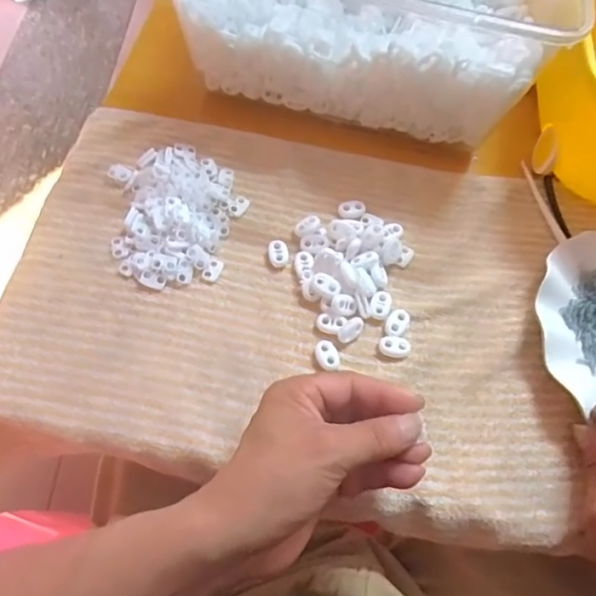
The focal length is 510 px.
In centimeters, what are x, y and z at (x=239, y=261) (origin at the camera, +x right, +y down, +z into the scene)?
(-4.5, -2.8, 39.7)

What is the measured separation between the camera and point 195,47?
412mm

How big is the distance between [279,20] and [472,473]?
36.0 centimetres

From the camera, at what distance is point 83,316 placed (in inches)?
14.44

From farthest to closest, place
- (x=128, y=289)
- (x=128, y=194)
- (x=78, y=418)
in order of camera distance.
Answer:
(x=128, y=194)
(x=128, y=289)
(x=78, y=418)

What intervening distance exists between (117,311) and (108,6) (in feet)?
4.474

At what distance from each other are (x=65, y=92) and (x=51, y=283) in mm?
953

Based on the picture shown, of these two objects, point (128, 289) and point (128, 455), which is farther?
point (128, 289)

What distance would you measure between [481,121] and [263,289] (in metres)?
0.217

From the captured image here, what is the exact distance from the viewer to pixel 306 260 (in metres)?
0.394

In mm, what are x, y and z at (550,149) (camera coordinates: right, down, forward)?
(213, -125, 431)

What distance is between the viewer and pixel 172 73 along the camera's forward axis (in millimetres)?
541

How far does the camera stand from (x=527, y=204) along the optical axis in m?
0.434

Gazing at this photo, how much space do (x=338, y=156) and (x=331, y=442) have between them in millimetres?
272

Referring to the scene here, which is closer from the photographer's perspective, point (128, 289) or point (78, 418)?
point (78, 418)

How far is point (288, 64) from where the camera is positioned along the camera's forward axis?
0.409 m

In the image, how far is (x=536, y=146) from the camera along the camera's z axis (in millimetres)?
453

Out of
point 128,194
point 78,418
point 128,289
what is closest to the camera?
point 78,418

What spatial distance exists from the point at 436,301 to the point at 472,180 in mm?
126

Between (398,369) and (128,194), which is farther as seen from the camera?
(128,194)

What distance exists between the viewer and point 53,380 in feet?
1.150

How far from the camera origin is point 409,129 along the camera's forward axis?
1.441 feet

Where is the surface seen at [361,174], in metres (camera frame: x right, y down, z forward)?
(0.054, -0.105, 0.437)
